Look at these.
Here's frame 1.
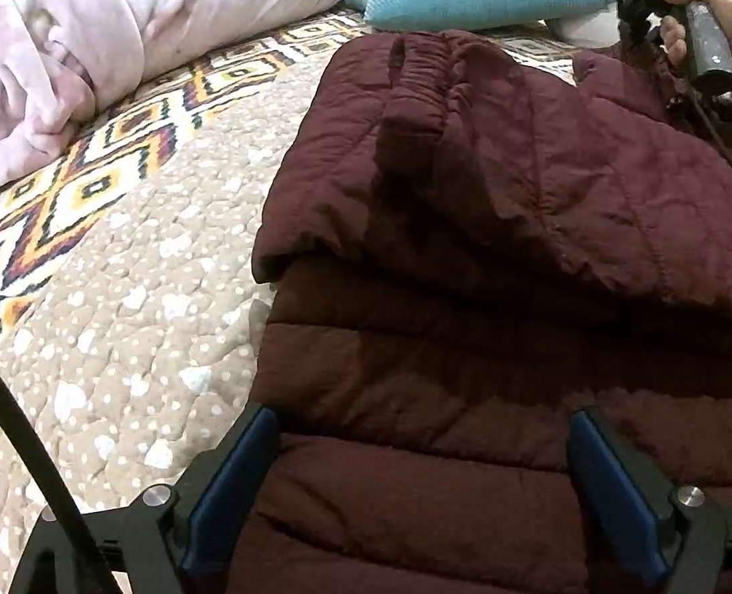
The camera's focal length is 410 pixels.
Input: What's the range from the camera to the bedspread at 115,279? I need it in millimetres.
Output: 176 mm
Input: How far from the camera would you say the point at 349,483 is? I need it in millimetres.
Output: 91 mm
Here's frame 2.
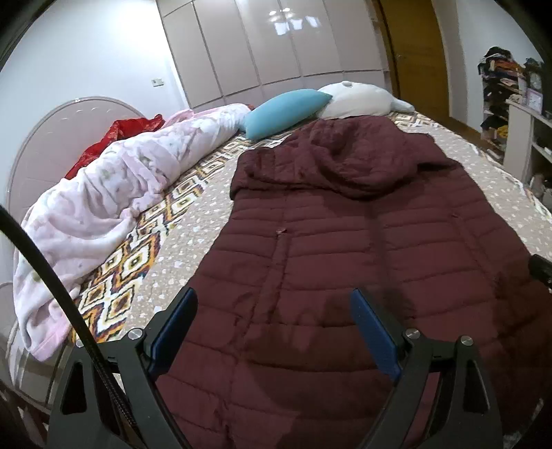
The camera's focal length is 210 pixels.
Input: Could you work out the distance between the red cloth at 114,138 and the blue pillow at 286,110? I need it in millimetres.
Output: 991 mm
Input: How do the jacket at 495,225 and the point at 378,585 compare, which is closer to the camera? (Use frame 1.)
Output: The point at 378,585
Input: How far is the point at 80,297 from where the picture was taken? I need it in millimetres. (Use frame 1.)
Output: 168 mm
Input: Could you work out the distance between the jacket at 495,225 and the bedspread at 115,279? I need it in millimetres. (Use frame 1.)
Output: 174 mm
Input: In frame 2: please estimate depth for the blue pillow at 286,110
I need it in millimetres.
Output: 805 mm
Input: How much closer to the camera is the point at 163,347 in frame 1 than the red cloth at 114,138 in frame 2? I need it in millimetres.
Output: 739 mm
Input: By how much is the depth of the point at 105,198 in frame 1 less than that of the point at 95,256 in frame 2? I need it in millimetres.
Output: 173 mm
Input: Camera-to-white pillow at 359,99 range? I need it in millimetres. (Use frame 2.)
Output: 765 mm
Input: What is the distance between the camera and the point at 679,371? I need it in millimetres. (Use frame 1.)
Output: 109 mm
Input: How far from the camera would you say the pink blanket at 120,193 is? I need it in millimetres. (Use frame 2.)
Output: 528 mm
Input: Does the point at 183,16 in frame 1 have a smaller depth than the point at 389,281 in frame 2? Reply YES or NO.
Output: NO
